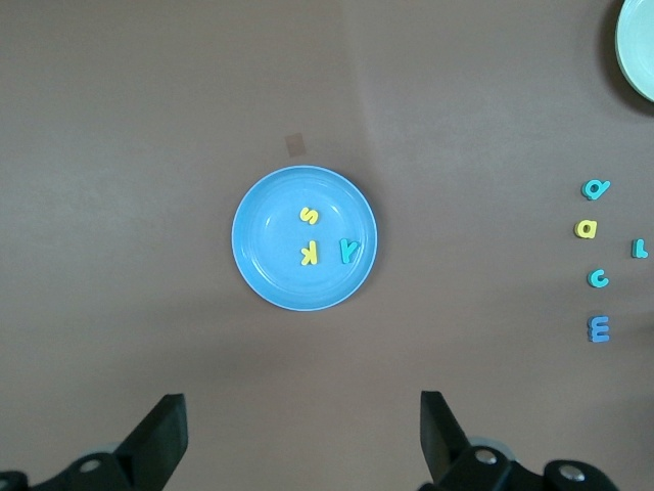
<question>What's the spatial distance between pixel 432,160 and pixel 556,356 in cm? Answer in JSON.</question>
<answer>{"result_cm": 33.3}</answer>
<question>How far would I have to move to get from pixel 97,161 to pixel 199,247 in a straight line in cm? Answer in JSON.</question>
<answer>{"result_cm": 19.0}</answer>
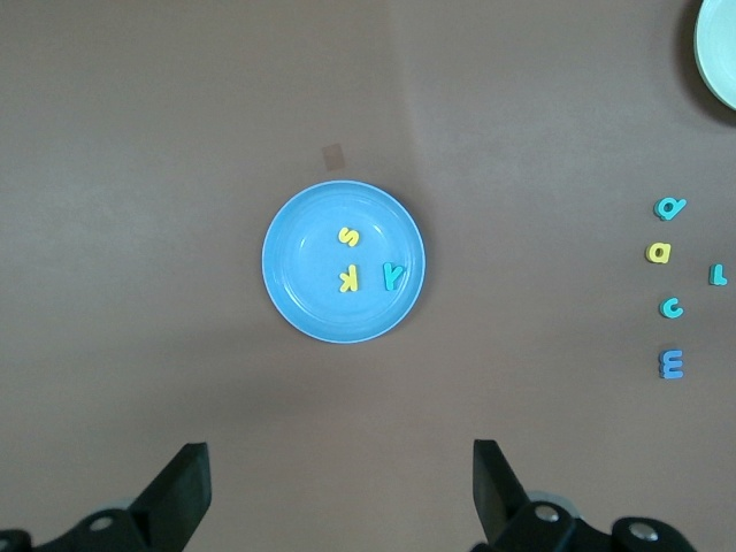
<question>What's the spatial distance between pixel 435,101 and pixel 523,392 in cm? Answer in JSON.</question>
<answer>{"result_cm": 38.3}</answer>
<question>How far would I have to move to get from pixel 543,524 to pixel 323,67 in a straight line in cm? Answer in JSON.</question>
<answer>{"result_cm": 54.8}</answer>
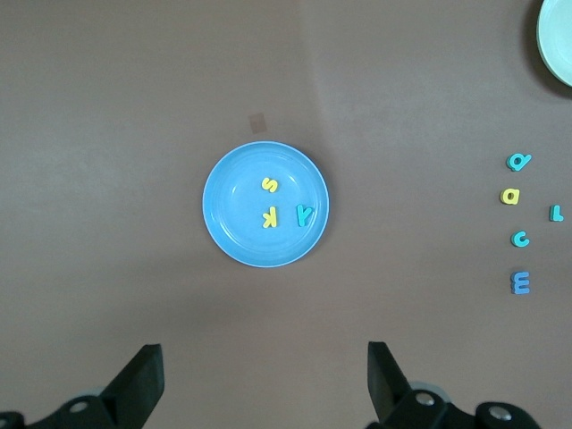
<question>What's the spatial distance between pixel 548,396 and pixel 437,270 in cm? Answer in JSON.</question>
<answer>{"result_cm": 29.3}</answer>
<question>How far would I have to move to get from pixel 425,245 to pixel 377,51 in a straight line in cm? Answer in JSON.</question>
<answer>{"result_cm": 31.6}</answer>
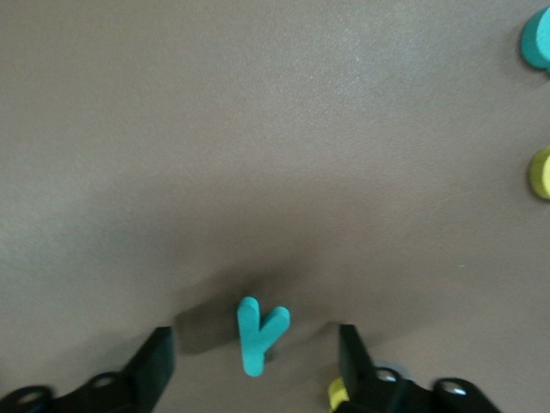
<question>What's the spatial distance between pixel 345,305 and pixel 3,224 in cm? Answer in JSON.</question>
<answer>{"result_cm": 15.6}</answer>
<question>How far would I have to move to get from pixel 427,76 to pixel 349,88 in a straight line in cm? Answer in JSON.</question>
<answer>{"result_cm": 3.3}</answer>
